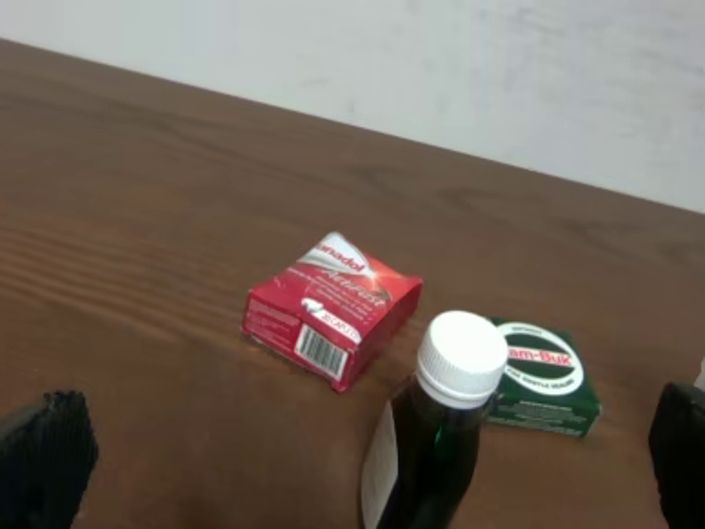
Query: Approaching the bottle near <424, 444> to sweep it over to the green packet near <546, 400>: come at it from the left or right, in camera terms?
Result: left
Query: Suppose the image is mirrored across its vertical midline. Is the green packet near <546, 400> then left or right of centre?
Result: left
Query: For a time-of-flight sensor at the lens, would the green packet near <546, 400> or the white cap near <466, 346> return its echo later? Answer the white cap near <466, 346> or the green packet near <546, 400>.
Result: the green packet
